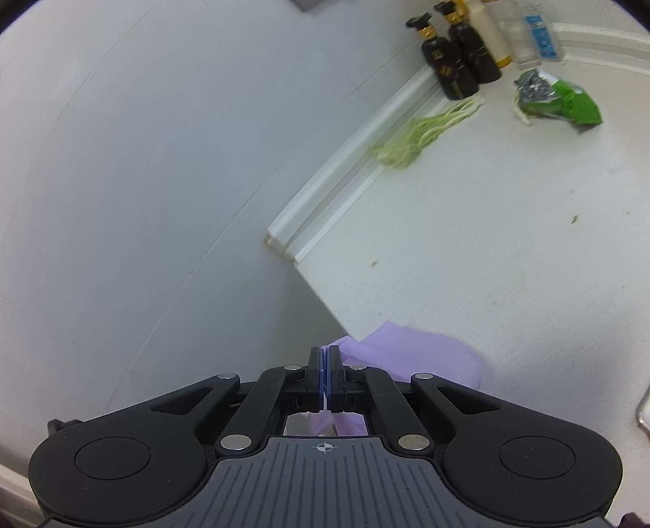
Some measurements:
> How far off is the white counter at 508,252 from whoever took this picture? In metres, please. Roughly is fine.
0.24
> How much distance lies between the surface at 190,243 and the grey wall at 142,183, point to point? In metres, please. Roughly is fine.
0.11
> Next, the distance between the white counter at 508,252 and the surface at 423,491. In metres, please. Roughly is fine.
0.25
> Which of these two is further from the camera: the surface at 89,118, the surface at 333,77?
surface at 333,77
> For the surface at 423,491 and the surface at 531,63, whose distance to the camera is larger?
surface at 531,63
> From this vantage point, how far off is the grey wall at 142,183? In metres, please. Roughly is fine.
0.34
> Between the surface at 190,243 and the surface at 459,171, which is at greater depth?
surface at 190,243
